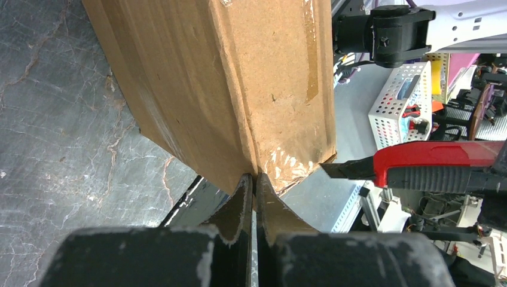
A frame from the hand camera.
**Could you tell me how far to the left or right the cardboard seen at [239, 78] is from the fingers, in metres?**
0.006 meters to the left, roughly.

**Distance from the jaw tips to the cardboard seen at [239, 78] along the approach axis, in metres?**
0.018 meters.

